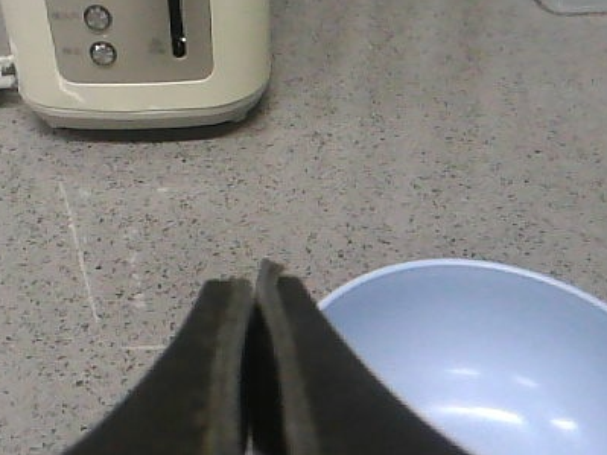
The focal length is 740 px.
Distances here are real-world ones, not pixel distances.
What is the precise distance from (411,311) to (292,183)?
13.6cm

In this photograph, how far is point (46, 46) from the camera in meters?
0.379

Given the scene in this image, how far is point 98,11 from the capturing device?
1.191 feet

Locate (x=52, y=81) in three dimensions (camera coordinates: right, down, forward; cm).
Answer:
(-13.6, -7.9, 39.3)

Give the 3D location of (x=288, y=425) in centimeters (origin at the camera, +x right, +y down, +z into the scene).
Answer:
(-0.2, 2.0, 8.0)

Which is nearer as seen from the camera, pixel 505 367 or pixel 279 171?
pixel 505 367

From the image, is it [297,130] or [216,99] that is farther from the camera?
[297,130]

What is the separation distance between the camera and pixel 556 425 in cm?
28.5

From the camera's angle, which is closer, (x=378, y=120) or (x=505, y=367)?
(x=505, y=367)

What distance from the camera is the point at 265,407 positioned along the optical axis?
0.323ft

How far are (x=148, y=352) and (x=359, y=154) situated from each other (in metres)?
0.173

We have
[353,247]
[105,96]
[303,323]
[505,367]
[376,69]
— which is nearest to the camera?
[303,323]

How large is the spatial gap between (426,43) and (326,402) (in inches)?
18.73

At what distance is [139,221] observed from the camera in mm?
377

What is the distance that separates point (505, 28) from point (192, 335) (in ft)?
1.648

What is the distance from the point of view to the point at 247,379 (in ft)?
0.350

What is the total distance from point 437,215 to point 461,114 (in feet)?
0.322

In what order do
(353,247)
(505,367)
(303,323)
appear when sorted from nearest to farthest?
(303,323) → (505,367) → (353,247)

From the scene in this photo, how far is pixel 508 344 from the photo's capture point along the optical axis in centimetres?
29.0

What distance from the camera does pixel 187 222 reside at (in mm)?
377

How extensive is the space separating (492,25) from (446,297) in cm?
32.6

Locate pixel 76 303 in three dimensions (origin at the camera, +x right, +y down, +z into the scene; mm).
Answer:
(-102, 34, 335)

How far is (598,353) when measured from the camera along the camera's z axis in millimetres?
274
